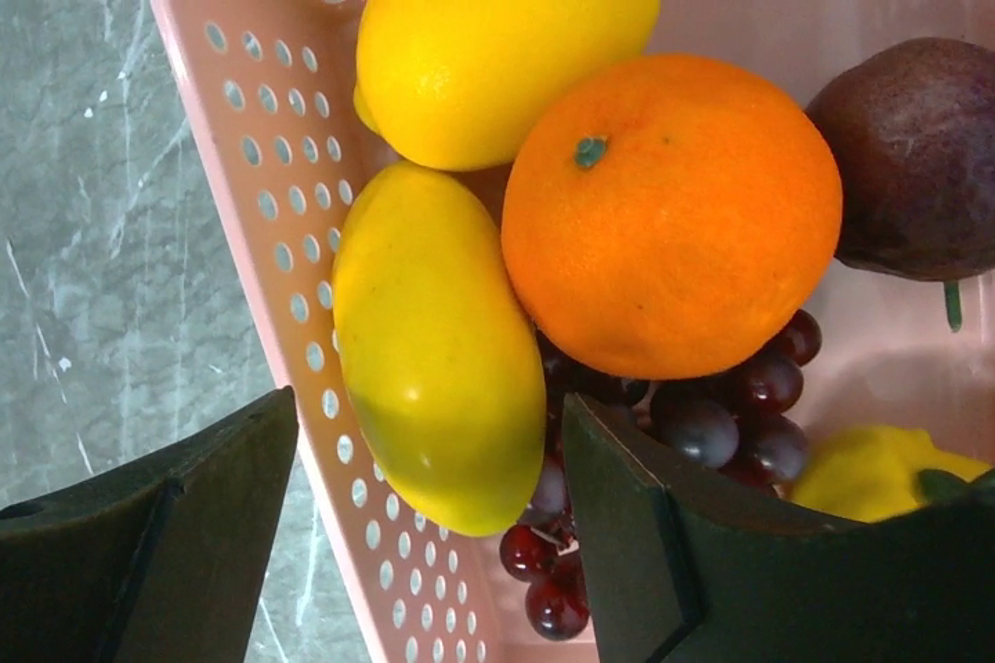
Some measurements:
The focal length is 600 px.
* **fingertip distance (the pink basket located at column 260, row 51) (m):** 0.113
